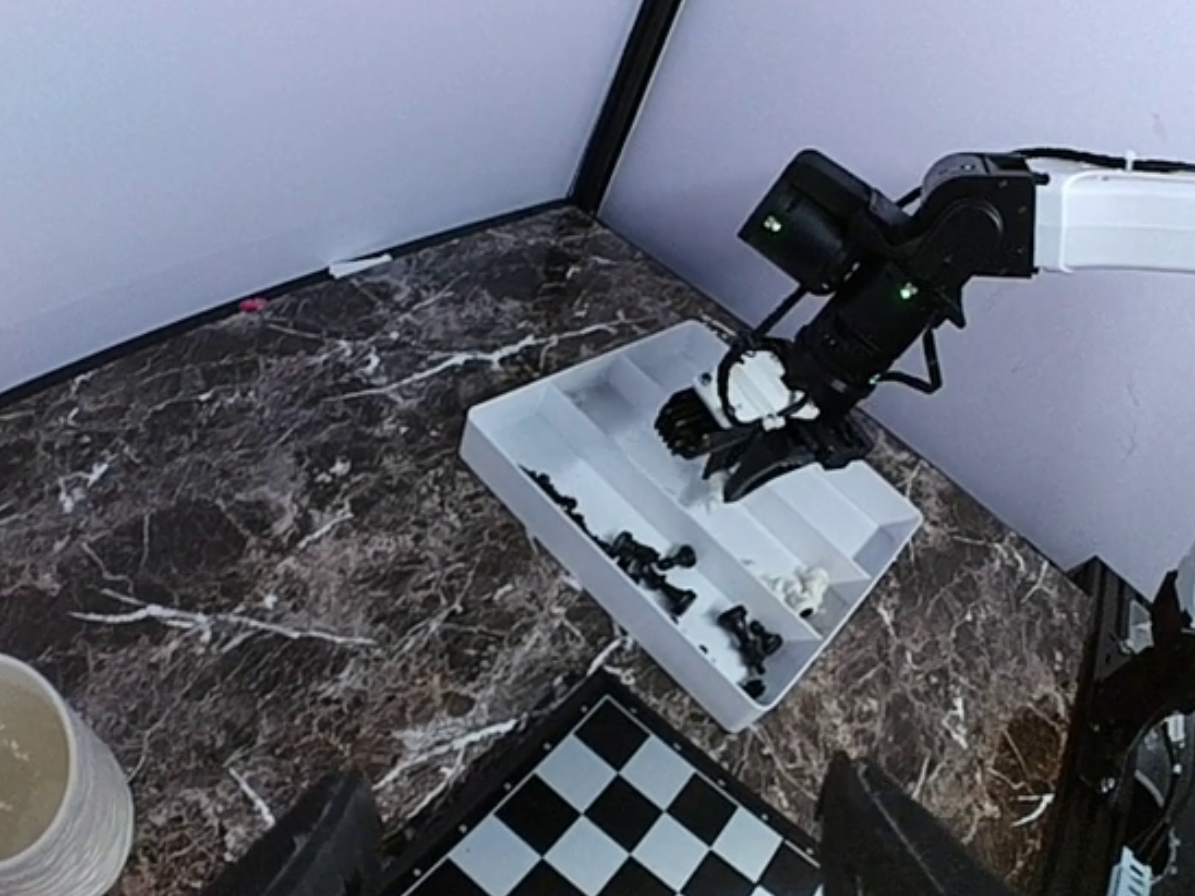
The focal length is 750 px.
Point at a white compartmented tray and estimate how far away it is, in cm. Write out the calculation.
Location: (581, 428)
Endpoints: (570, 369), (833, 632)
Size in pixels = sqrt((833 - 570)^2 + (632 - 369)^2) = 372 px
Real size: about 26.6 cm
Distance = focal length * real size / size in pixels = 750 * 26.6 / 372 = 53.6 cm
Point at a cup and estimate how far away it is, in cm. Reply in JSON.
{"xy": [18, 801], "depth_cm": 23.8}
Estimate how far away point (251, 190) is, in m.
0.513
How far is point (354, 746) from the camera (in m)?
0.336
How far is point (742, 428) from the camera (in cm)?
42.2
